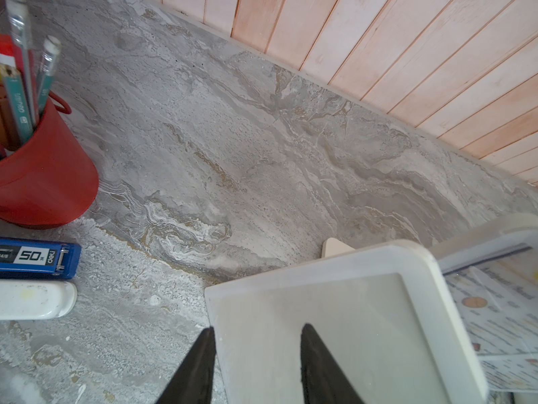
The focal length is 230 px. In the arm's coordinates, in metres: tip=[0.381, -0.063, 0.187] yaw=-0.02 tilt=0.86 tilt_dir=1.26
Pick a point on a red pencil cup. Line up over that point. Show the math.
Red pencil cup: at (35, 190)
Where the gripper would land: (208, 310)
Error right in the picture ≈ -0.142 m
Error up in the picture ≈ 0.084 m
Picture right, in the arm's axes = (cos(yaw), sin(yaw)) = (cos(-0.02), sin(-0.02)) = (1.000, -0.020)
Picture up, in the arm's axes = (-sin(yaw), cos(yaw)) = (0.020, 1.000)
Move = error right × picture right + error up × picture up = -0.142 × (1.000, -0.020) + 0.084 × (0.020, 1.000) = (-0.140, 0.087) m
New position = tip + move = (0.381, -0.063) + (-0.140, 0.087) = (0.241, 0.024) m
Length of the move = √((-0.140)² + 0.087²) = 0.165 m
Lined up before moving (within 0.02 m)? 0.165 ≥ 0.02, so no
